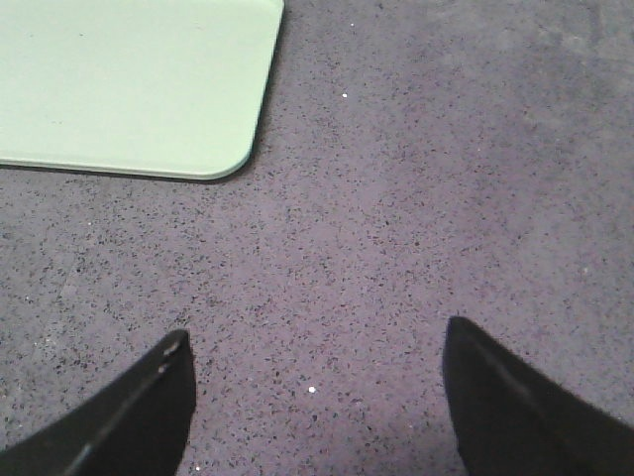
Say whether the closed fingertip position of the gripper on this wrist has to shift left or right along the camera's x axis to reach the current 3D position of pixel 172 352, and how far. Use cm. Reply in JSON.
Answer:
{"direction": "left", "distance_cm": 3.2}

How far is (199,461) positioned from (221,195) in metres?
0.184

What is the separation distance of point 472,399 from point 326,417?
0.195 metres

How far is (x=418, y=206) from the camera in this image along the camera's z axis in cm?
36.6

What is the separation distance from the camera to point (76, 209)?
0.362 meters

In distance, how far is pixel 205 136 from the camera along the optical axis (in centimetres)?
40.4

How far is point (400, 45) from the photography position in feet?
1.587

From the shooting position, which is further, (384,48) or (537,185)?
(384,48)

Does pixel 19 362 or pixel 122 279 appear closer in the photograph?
pixel 19 362

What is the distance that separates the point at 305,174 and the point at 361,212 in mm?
56

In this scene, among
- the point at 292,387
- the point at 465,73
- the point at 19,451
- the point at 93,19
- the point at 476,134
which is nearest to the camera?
the point at 19,451

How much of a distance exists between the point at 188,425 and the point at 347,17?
485 millimetres

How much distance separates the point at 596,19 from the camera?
512 millimetres

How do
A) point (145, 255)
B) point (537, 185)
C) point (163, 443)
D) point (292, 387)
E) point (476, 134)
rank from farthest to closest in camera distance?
point (476, 134) > point (537, 185) > point (145, 255) > point (292, 387) > point (163, 443)

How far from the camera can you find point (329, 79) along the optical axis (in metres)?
0.452

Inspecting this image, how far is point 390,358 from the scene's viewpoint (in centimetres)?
29.7

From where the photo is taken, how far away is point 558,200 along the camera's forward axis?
37.0 cm

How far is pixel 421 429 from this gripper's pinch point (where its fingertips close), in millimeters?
186

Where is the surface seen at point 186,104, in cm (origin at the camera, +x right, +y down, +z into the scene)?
(-11.1, -10.6, 42.7)

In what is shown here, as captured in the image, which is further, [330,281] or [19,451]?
[330,281]

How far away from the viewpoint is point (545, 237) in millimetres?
351

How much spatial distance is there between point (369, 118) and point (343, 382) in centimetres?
23.0

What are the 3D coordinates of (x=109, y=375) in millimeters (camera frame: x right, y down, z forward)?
(-121, 88, 290)

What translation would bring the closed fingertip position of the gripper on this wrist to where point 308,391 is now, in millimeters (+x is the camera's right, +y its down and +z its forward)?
(-6, 64, 169)

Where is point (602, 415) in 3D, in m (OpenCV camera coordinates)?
(0.044, 0.028, 0.074)

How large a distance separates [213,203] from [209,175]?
22 millimetres

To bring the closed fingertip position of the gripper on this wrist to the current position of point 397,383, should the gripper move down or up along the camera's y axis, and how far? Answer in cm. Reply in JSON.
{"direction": "down", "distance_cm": 6.0}
